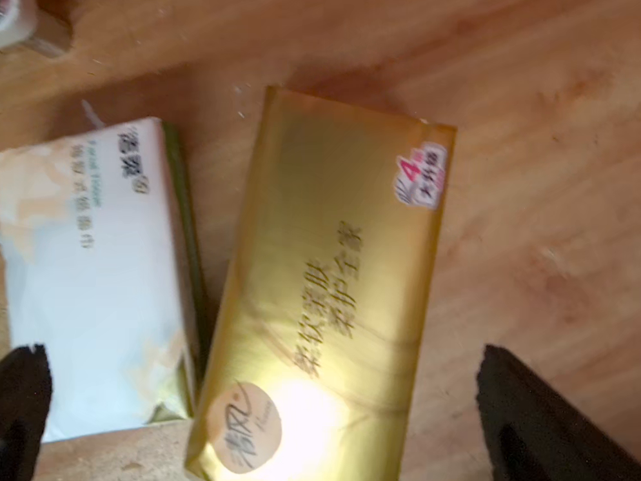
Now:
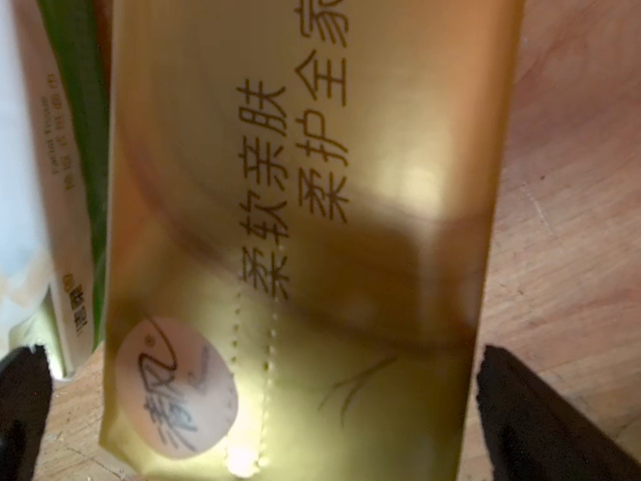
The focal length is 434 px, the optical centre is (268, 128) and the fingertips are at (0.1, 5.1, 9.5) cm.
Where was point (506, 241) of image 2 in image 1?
[437, 356]
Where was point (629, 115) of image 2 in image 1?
[505, 281]
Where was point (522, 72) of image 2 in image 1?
[446, 249]
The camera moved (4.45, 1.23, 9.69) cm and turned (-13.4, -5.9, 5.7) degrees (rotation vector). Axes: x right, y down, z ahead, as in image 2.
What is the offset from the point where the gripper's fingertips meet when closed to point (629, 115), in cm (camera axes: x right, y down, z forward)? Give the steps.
Match in image 1: (505, 281)
Lens distortion: small
Without the rotation = (505, 281) rotated by (13.4, 5.9, -5.7) degrees = (563, 154)
Parallax in x = 563 − 629 = -66 px
Pixels from centre = 563 − 268 = 295 px
Depth = (focal length × move right − pixels from centre × move ahead) / parallax = (434 × 4.45 − 295 × 9.69) / (-66) = (1931.3 − 2858.55) / (-66) = -927.25 / (-66) = 14.0 cm
Right of the camera = (x − centre x) × depth / focal length = (629 − 268) × 14.0 / 434 = 11.6 cm
Down from the camera = (y − centre y) × depth / focal length = (115 − 128) × 14.0 / 434 = -0.4 cm
From the fingertips = (right, down, depth) − fingertips = (11.6, -0.4, 14.0) − (0.1, 5.1, 9.5) = (11.5, -5.5, 4.5) cm
Between the fingers? no
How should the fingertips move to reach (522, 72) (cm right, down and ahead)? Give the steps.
Match in image 1: (446, 249)
Lens distortion: small, but non-square pixels can throw off triangulation
Depth by eye ≈ 14.4 cm
Right of the camera ≈ 8.4 cm
Down from the camera ≈ -1.7 cm
From the fingertips = (right, down, depth) − fingertips = (8.4, -1.7, 14.4) − (0.1, 5.1, 9.5) = (8.3, -6.8, 4.9) cm
Between the fingers? no
